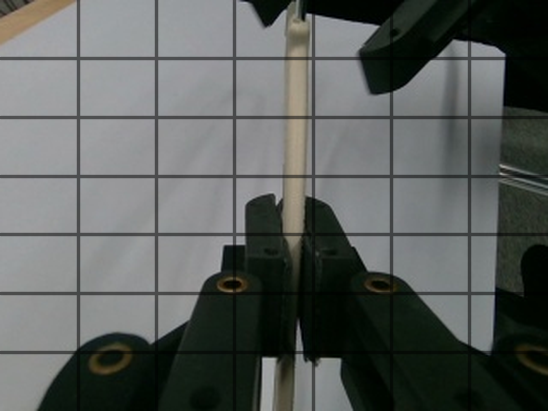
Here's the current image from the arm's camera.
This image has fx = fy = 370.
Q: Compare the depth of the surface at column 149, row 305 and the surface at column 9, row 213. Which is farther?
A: The surface at column 9, row 213.
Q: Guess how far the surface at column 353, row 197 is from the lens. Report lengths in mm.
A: 268 millimeters.
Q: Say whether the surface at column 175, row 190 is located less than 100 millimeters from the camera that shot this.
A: No.
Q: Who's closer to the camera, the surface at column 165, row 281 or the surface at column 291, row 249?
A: The surface at column 291, row 249.
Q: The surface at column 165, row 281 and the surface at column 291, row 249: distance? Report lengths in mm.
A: 148 millimeters.
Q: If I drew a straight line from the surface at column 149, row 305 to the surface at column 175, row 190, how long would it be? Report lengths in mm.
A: 87 millimeters.
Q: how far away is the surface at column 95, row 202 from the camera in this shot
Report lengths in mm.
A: 252 millimeters.
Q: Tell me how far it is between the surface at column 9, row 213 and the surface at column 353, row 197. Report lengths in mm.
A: 240 millimeters.
